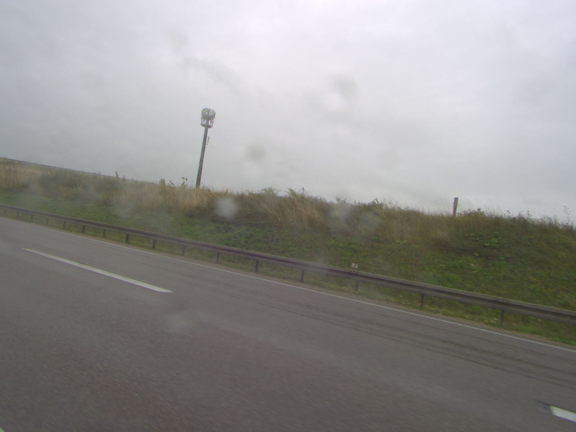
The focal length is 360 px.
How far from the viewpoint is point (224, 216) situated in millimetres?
20368

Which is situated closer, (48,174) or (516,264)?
(516,264)

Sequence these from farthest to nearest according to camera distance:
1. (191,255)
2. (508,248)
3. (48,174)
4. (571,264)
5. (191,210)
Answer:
1. (48,174)
2. (191,210)
3. (191,255)
4. (508,248)
5. (571,264)

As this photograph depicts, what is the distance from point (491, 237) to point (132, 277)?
1320cm

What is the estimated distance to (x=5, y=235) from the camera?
473 inches

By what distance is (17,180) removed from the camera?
116 feet

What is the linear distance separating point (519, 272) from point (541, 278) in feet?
2.11

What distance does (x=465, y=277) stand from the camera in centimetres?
1287

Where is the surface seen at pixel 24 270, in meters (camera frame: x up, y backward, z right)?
(-1.07, -6.97, -5.35)

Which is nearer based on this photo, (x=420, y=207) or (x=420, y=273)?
(x=420, y=273)

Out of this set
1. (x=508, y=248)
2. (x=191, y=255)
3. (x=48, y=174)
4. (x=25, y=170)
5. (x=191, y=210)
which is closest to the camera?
(x=508, y=248)

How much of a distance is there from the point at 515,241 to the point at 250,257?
1001cm

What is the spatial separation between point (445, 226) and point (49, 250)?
14.8 m

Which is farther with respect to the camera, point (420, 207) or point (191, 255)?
point (420, 207)

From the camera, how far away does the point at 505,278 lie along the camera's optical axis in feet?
41.2

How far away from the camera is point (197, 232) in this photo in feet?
62.4

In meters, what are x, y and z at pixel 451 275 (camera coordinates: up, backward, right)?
(-2.07, -12.99, 5.88)

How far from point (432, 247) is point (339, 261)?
3.81m

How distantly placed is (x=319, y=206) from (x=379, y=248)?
16.4 feet

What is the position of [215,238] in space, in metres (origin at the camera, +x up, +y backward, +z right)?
(-1.11, -18.25, -3.77)

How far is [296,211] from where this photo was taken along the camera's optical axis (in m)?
19.0

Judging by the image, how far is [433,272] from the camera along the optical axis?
13288 mm

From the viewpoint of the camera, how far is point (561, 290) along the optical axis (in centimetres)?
1165
